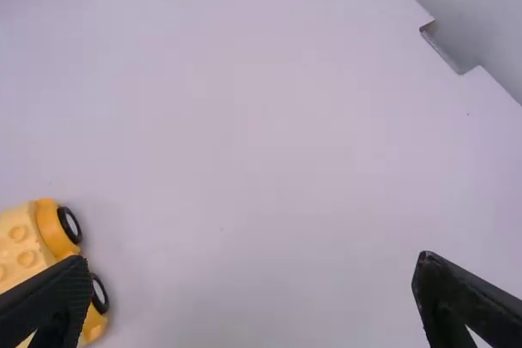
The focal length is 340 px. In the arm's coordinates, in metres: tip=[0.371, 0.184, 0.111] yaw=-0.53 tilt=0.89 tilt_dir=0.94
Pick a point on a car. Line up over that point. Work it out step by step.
Car: pixel (16, 253)
Where the gripper would land: (226, 291)
Offset right in the picture ≈ -0.123 m
Offset up in the picture ≈ 0.018 m
Picture right, in the arm's axes = (cos(yaw), sin(yaw)) = (cos(-0.53), sin(-0.53)) = (0.863, -0.506)
Picture up, in the arm's axes = (-sin(yaw), cos(yaw)) = (0.506, 0.863)
Move = offset right · picture right + offset up · picture up = -0.123 · (0.863, -0.506) + 0.018 · (0.506, 0.863) = (-0.097, 0.078) m
New position = tip + move = (0.371, 0.184) + (-0.097, 0.078) = (0.274, 0.262) m
Length of the move = √((-0.097)² + 0.078²) = 0.124 m
Lined up to begin with (within 0.02 m)? 0.124 ≥ 0.02, so no
